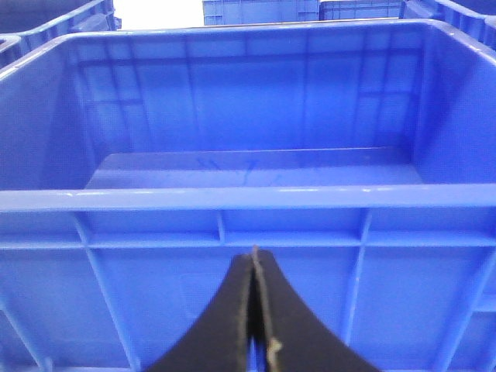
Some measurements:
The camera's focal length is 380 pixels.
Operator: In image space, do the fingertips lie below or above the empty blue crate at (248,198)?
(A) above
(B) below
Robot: (B) below
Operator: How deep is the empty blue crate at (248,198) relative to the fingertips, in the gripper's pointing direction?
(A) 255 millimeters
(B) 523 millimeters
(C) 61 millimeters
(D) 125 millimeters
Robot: (C) 61 millimeters
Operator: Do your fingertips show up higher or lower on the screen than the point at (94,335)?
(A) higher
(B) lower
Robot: (A) higher
